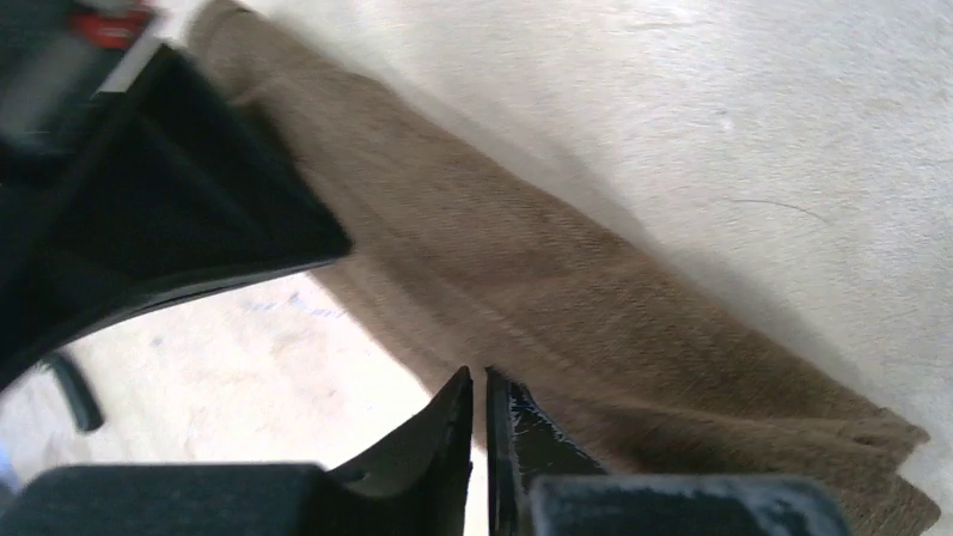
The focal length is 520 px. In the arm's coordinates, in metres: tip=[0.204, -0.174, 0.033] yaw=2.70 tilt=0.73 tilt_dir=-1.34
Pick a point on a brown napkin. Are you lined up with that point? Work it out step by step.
Brown napkin: at (483, 280)
Going straight down, the gripper lands at: (530, 348)
Gap right in the image ≈ -0.011 m
Gap up in the image ≈ 0.025 m
Image right, in the arm's axes = (cos(yaw), sin(yaw)) = (cos(2.70), sin(2.70)) = (-0.904, 0.427)
Image up, in the arm's axes = (-sin(yaw), cos(yaw)) = (-0.427, -0.904)
Move = gap right × image right + gap up × image up = -0.011 × (-0.904, 0.427) + 0.025 × (-0.427, -0.904) = (-0.001, -0.027) m
Goal = tip + move = (0.204, -0.174) + (-0.001, -0.027) = (0.203, -0.201) m
Distance to move = √((-0.001)² + (-0.027)²) = 0.027 m
Lined up (within 0.02 m)? 0.027 ≥ 0.02, so no
